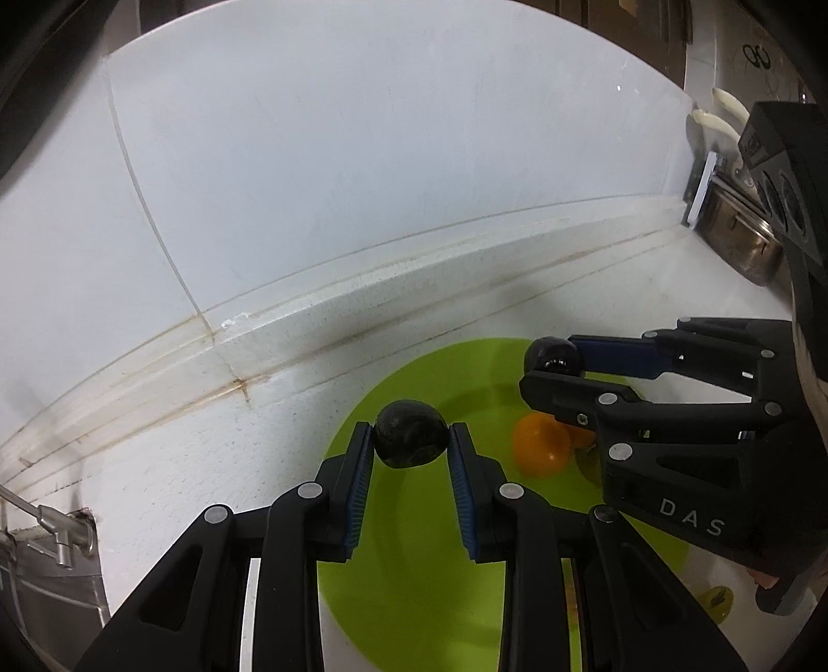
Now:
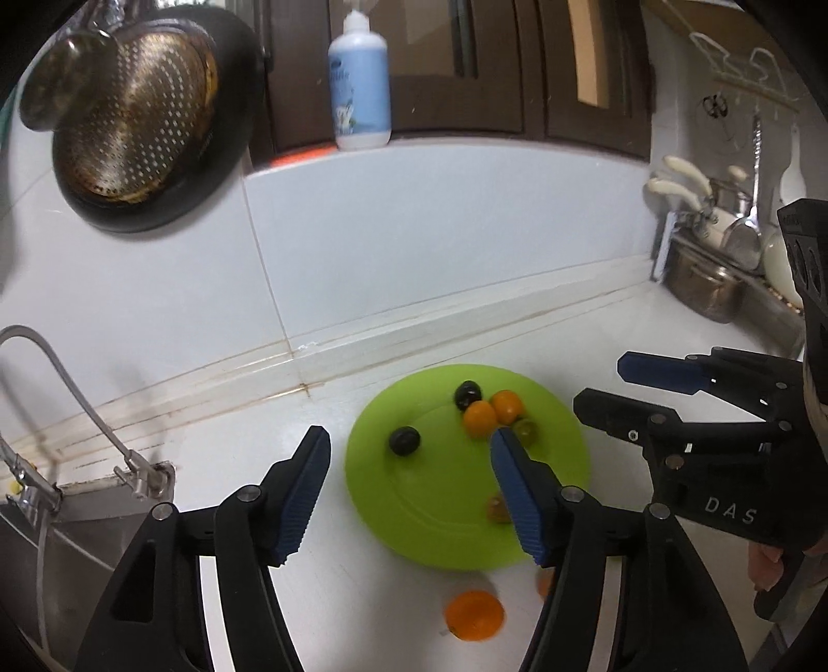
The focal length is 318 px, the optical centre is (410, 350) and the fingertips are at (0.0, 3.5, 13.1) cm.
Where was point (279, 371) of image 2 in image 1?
[199, 365]
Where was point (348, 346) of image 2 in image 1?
[298, 315]
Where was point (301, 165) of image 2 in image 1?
[187, 18]
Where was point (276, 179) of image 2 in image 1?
[155, 46]
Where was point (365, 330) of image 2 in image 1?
[322, 287]
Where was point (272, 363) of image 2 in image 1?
[188, 353]
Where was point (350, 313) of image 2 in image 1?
[293, 262]
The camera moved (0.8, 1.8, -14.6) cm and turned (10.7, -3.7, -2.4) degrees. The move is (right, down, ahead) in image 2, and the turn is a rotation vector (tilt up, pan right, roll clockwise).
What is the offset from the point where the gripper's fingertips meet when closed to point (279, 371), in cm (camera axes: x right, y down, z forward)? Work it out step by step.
Match in image 1: (199, 365)
Lens distortion: too large to triangulate
Estimated depth ≈ 34.3 cm
Right of the camera ≈ -15.0 cm
Down from the camera ≈ 2.4 cm
From the fingertips = (right, down, depth) − fingertips = (-15.0, 2.4, 34.3) − (0.0, 3.5, 13.1) = (-15.0, -1.1, 21.2) cm
Is that point where the fingertips would close? no
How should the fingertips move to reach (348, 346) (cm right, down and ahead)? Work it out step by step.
Match in image 1: (298, 315)
Lens distortion: too large to triangulate
Estimated depth ≈ 35.9 cm
Right of the camera = (x − centre x) × depth / focal length = (348 − 410) × 35.9 / 318 = -7.0 cm
Down from the camera = (y − centre y) × depth / focal length = (346 − 350) × 35.9 / 318 = -0.5 cm
From the fingertips = (right, down, depth) − fingertips = (-7.0, -0.5, 35.9) − (0.0, 3.5, 13.1) = (-7.0, -4.0, 22.8) cm
Is that point where the fingertips would close? no
